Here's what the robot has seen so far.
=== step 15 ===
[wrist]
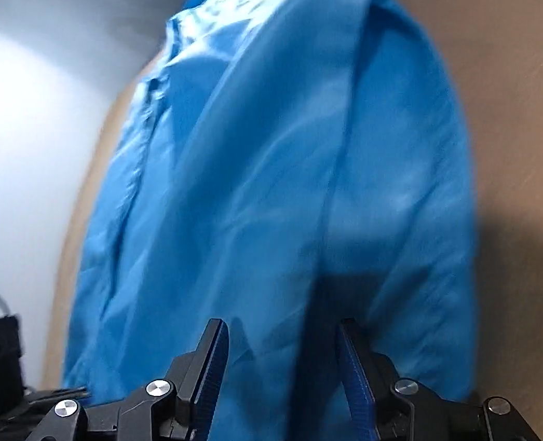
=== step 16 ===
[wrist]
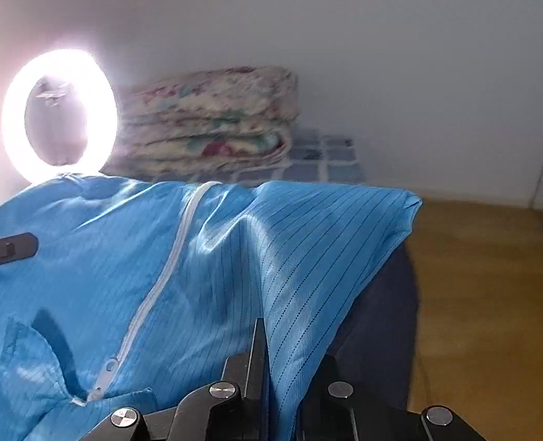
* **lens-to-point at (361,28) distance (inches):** 47.5
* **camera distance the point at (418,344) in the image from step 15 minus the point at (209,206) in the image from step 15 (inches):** -2.3
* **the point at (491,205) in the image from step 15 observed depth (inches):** 3.1
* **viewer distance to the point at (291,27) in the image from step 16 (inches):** 48.5
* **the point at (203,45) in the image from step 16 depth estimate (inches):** 50.5
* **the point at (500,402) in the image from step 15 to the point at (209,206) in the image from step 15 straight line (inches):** 5.3
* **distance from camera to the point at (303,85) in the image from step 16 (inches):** 53.9
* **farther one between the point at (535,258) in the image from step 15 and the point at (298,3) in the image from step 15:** point at (298,3) in the image from step 15
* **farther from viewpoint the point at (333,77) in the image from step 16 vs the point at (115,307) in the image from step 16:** point at (333,77) in the image from step 16
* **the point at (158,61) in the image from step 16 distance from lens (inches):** 52.3
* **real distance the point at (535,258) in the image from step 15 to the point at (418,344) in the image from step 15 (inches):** 1.7
